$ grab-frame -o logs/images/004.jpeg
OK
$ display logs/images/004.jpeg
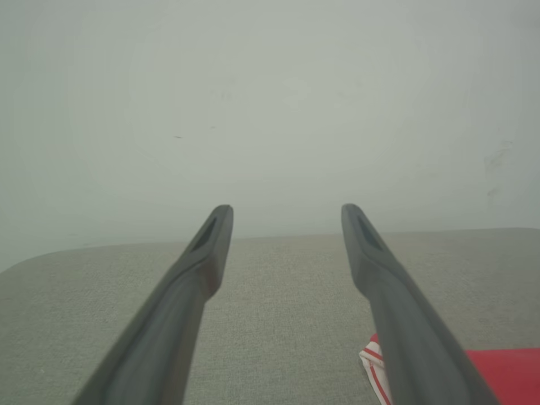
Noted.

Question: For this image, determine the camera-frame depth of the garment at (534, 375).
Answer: 8.4 inches

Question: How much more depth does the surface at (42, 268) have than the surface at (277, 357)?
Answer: 7.0 inches

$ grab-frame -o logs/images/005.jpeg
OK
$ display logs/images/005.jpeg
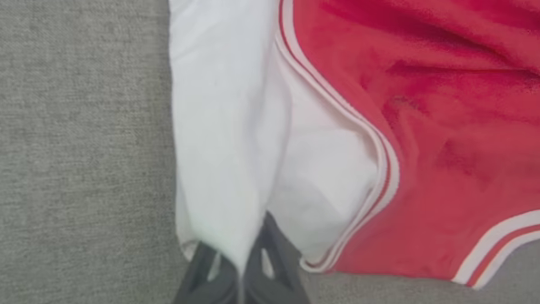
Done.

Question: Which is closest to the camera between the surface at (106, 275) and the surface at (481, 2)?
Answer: The surface at (106, 275)

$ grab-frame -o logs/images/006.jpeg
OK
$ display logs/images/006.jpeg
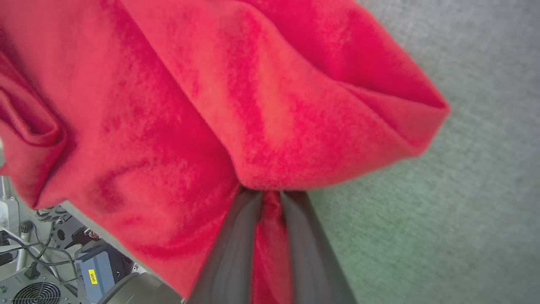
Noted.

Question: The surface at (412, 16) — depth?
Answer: 2.7 inches

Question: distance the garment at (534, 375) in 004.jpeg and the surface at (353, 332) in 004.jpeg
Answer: 6.5 inches

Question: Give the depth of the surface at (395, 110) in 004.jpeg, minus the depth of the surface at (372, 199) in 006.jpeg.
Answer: 21.3 inches

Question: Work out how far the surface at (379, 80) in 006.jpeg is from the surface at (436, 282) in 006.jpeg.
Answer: 3.6 inches

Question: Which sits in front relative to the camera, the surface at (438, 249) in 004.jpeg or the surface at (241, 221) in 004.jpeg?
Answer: The surface at (438, 249) in 004.jpeg

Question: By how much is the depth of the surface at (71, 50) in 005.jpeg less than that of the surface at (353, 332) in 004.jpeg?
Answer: 5.1 inches

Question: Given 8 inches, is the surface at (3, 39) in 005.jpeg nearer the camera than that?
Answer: Yep

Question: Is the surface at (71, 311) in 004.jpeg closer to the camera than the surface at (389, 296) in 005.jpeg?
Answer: Nope

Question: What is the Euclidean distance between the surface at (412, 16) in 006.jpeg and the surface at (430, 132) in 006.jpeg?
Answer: 1.6 inches

